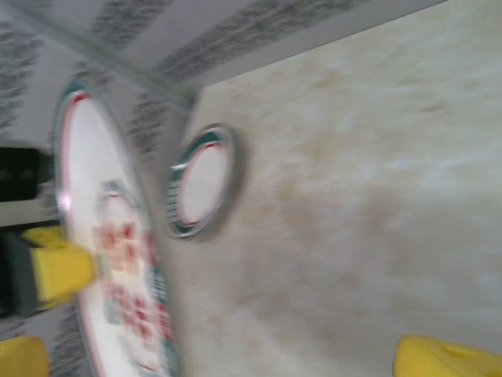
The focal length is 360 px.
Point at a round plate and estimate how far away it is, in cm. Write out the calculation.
Location: (205, 178)
Opposite edges: (191, 238), (216, 123)
Size in pixels = √((216 - 191)² + (238 - 123)²) = 118 px
True size ≈ 19.0 cm
Depth = focal length × true size / size in pixels = 360 × 19.0 / 118 = 58.0 cm
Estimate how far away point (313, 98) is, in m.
0.450
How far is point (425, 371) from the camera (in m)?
0.081
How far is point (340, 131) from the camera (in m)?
0.397
